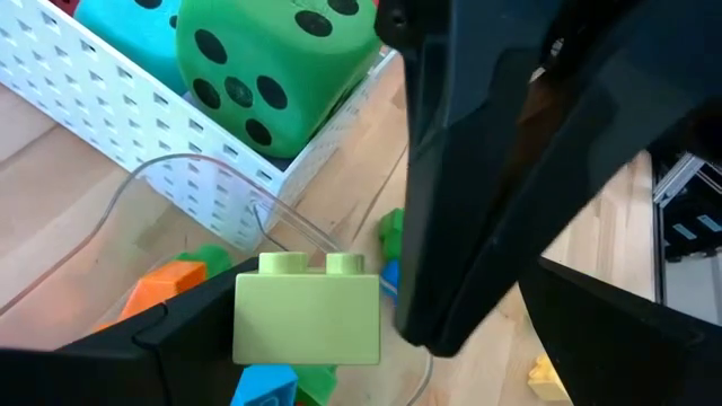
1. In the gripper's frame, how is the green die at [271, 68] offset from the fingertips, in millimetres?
In the end effector's own frame, reaching the green die at [271, 68] takes a move of 50 millimetres to the left, 58 millimetres up and 72 millimetres forward.
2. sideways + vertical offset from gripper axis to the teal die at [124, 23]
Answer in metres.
The in-plane displacement from the gripper axis to the teal die at [124, 23] amounts to 0.155 metres to the left and 0.085 metres up.
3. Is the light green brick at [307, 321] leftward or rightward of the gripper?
Relative to the end effector, the light green brick at [307, 321] falls on the left.
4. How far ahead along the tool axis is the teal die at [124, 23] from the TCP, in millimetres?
The fingertips would draw level with the teal die at [124, 23] after a forward move of 145 millimetres.
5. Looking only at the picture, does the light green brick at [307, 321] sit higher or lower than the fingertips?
In the picture, the light green brick at [307, 321] appears lower than the fingertips.
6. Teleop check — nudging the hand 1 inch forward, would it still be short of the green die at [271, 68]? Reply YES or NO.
YES
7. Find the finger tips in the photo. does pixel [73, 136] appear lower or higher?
In the photo, pixel [73, 136] appears higher than the finger tips.
